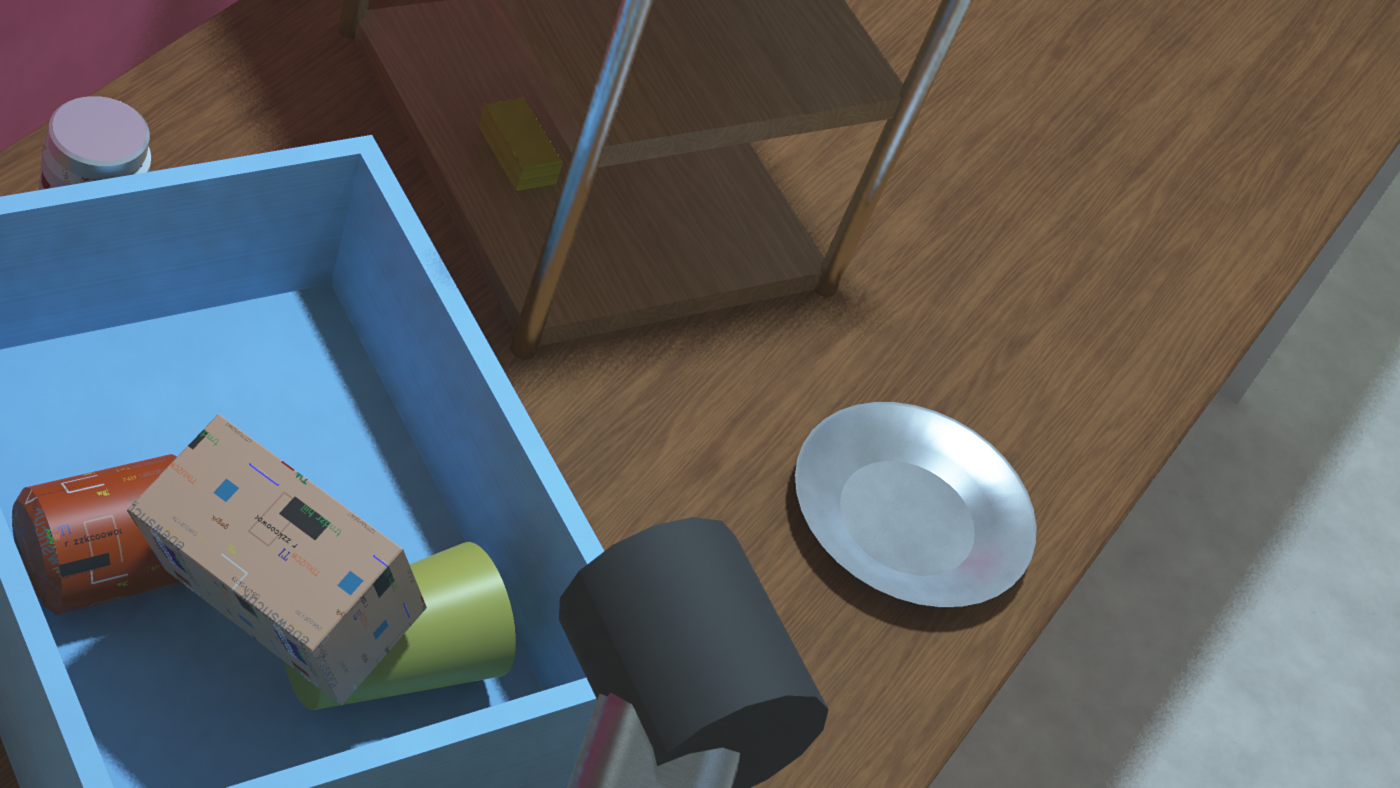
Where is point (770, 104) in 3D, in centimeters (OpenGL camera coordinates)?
(4.3, 17.6, -141.2)

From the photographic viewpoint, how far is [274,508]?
3.815 ft

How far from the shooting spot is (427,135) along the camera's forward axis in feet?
5.088

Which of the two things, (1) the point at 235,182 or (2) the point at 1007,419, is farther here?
(2) the point at 1007,419

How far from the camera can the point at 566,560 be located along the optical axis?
125.1 cm

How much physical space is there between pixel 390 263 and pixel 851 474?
32.5cm

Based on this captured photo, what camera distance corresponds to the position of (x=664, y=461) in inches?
57.03

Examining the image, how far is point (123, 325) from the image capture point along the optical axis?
55.03 inches

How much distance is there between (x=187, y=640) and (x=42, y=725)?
0.526ft

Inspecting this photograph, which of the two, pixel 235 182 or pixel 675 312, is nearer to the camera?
pixel 235 182

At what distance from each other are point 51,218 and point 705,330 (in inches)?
17.24

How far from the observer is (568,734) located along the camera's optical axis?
3.922 feet

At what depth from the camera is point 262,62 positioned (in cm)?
157.8

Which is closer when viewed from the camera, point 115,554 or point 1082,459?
point 115,554

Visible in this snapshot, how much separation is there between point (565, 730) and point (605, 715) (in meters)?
0.346

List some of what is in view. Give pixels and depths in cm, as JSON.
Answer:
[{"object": "block", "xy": [520, 144], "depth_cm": 153.6}]

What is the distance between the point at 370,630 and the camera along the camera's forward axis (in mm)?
1173

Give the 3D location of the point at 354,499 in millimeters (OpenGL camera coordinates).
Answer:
(-203, -62, -1362)
